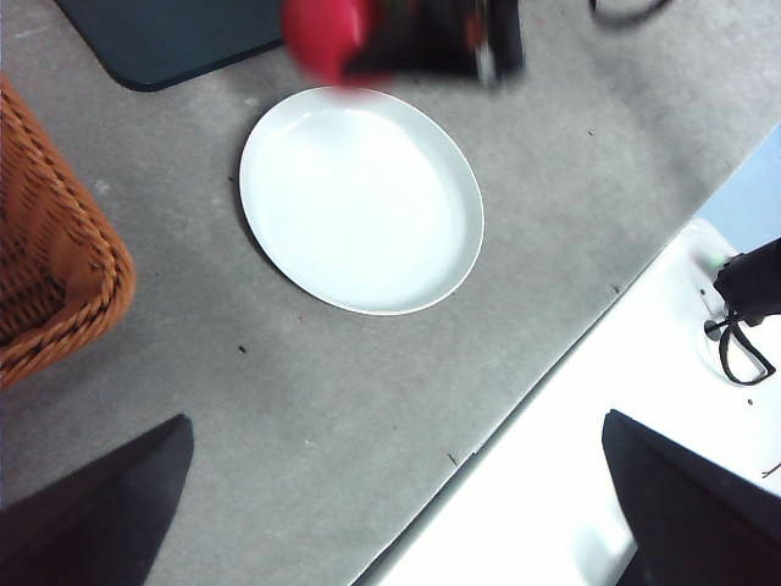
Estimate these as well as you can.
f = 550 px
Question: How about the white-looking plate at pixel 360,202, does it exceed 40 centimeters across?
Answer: No.

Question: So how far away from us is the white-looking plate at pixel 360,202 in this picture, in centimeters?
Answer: 42.2

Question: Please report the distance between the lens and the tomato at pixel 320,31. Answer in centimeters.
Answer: 28.5

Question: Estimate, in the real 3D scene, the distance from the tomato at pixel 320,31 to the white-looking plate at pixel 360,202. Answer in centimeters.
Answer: 15.2

